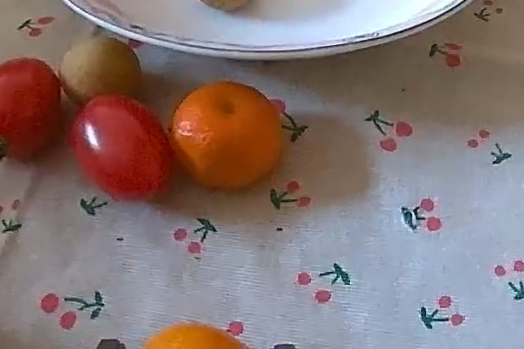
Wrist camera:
- breadth of the red tomato near column 122, row 148: 1.3 inches
- camera range to the red tomato near column 122, row 148: 7.3 inches
